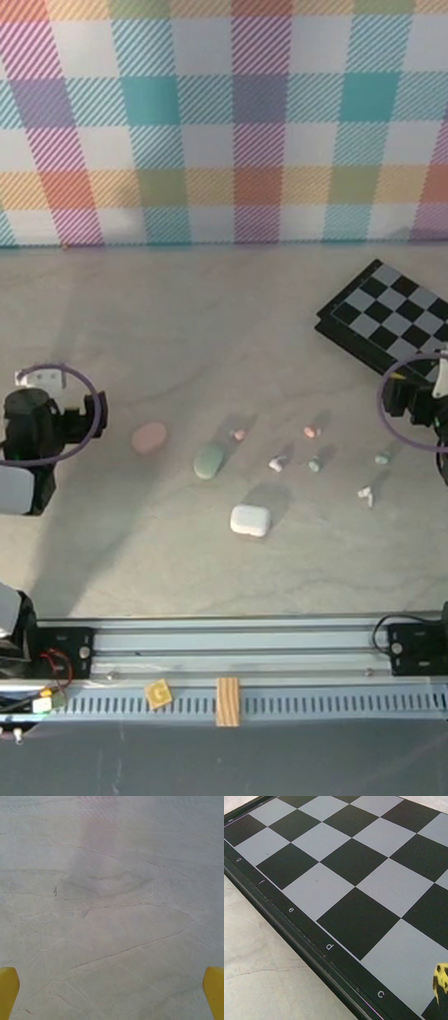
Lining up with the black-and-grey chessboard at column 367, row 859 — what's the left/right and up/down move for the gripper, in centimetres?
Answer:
3.7 right, then 1.8 up
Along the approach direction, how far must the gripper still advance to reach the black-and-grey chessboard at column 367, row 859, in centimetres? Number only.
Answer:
10.5
